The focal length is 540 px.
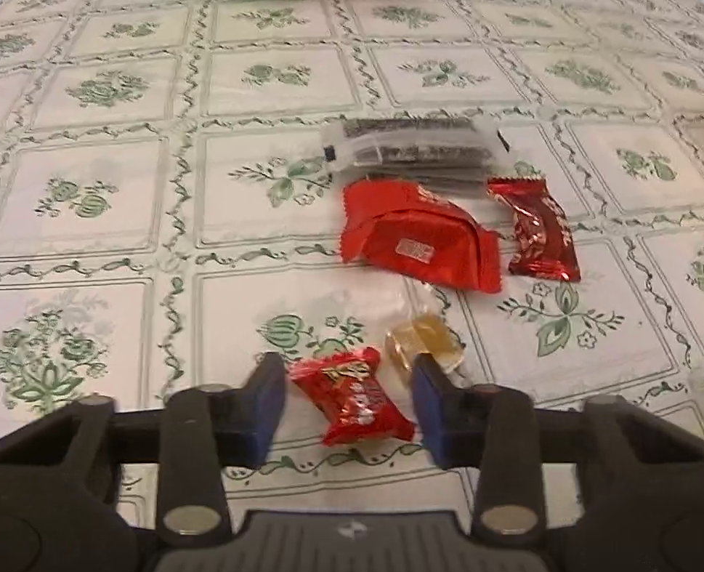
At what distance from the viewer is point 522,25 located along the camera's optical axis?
36.6 cm

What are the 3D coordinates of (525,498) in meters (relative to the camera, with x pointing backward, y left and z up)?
(-0.067, -0.023, -0.029)

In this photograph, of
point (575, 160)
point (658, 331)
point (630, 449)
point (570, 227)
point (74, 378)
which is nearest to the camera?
point (630, 449)

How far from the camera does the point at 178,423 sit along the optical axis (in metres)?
0.086

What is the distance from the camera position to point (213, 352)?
0.606ft

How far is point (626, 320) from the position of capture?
205 millimetres

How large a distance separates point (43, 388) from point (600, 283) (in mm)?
223

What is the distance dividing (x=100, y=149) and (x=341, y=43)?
168 millimetres

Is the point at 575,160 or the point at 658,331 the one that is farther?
the point at 575,160

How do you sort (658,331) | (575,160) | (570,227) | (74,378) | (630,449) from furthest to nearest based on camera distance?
(575,160)
(570,227)
(658,331)
(74,378)
(630,449)

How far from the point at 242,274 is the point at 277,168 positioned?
0.208 feet

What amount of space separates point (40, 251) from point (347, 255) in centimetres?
13.1

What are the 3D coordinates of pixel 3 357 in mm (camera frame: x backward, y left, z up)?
(-172, 129, -30)

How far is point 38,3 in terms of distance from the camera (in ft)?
1.188

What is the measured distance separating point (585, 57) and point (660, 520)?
1.210 feet

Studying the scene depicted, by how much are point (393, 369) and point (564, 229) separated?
97 millimetres

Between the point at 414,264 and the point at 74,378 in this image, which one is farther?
the point at 414,264

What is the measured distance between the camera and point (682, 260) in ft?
0.745

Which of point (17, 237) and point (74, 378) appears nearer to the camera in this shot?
point (74, 378)

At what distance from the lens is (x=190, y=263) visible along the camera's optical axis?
208 millimetres

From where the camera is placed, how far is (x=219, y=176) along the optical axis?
9.40 inches

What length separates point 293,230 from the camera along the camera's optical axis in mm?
223

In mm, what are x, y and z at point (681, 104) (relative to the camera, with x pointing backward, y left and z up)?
(-319, -235, 123)
